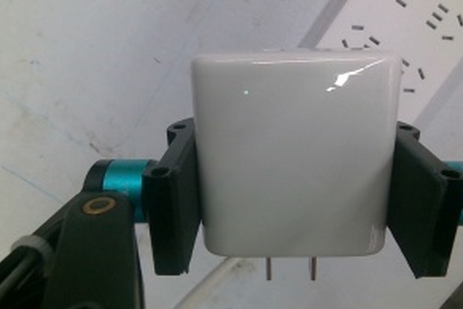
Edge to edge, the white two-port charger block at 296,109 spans 0.049 meters.
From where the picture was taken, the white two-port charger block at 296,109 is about 0.083 meters away.
